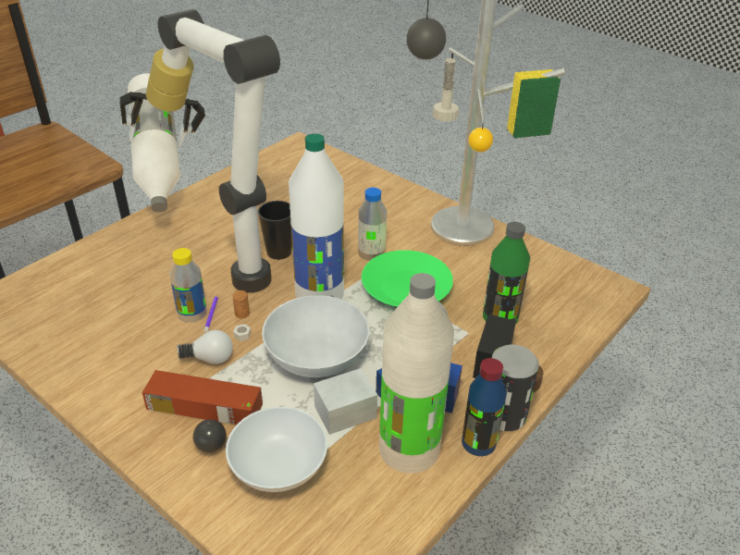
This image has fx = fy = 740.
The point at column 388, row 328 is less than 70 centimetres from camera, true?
No.
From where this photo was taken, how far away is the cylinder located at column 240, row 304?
125 centimetres.
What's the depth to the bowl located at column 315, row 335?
123 centimetres.
